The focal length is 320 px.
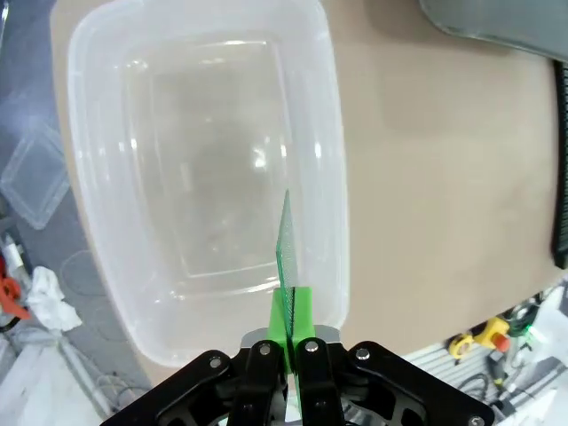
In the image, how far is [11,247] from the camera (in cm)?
111.3

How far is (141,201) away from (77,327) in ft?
4.773

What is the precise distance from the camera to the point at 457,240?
16.88 inches

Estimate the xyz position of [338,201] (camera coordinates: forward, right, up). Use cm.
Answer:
(27.6, 4.8, 1.4)

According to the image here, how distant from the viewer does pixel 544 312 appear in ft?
2.222

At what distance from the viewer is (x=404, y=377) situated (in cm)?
8.8

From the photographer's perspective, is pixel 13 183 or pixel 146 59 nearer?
pixel 146 59

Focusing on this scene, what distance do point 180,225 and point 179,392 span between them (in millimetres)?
279

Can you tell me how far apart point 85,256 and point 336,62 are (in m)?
1.367

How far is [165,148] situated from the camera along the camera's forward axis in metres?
0.324

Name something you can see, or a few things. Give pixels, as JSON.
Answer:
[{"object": "PCB", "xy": [286, 240]}, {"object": "clear box", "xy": [337, 177]}]

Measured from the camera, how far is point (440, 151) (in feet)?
1.263

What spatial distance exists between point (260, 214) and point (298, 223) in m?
0.045

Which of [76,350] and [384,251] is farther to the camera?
[76,350]

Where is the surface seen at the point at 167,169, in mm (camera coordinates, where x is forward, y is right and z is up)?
(330, -126, 53)

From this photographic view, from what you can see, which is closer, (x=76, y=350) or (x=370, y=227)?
(x=370, y=227)

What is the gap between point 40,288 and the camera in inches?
48.07

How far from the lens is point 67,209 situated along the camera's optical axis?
1172 millimetres
